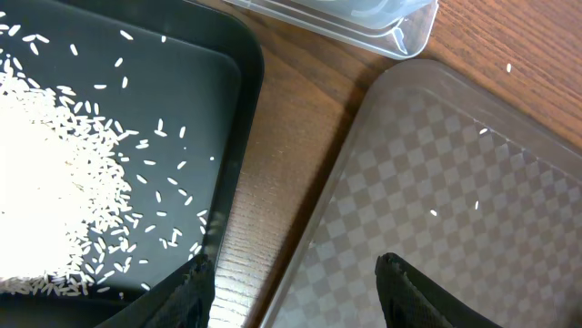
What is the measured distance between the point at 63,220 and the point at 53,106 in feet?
0.216

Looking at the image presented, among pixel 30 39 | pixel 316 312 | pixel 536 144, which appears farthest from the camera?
pixel 536 144

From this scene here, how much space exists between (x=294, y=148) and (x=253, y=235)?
2.59 inches

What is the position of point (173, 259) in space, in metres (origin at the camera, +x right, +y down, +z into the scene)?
(-0.077, 0.060, 0.188)

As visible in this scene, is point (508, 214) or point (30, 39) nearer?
point (30, 39)

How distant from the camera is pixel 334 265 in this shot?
0.703 ft

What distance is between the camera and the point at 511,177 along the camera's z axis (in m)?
0.240

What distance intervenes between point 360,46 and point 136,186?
17.0 cm

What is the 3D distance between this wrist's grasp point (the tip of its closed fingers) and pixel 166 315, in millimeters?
40

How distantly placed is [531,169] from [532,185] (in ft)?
0.046

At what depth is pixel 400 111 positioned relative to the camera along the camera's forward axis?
0.697ft

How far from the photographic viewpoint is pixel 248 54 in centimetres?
16.3

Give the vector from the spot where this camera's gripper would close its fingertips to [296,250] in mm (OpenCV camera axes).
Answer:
(3, 26, 111)

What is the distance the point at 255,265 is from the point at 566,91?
291 millimetres

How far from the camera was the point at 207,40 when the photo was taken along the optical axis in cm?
17.2

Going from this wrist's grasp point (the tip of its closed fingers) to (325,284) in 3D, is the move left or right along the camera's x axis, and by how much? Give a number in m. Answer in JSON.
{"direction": "right", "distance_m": 0.024}

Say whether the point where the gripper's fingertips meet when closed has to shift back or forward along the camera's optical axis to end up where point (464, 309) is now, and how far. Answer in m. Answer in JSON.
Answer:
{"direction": "back", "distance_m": 0.035}

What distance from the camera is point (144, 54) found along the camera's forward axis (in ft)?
0.563

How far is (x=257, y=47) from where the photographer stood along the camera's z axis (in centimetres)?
14.9

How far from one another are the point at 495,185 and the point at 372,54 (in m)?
0.146

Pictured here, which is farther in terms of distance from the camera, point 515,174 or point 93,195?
point 515,174

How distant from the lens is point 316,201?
0.686ft

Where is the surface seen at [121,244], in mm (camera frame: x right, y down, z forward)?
(-106, 49, 180)

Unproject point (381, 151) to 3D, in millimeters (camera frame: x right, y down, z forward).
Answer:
(63, -9, 213)

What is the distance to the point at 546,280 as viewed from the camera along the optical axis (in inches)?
10.23

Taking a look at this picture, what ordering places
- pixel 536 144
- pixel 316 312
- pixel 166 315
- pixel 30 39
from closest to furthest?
pixel 166 315
pixel 30 39
pixel 316 312
pixel 536 144

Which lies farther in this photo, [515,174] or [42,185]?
[515,174]
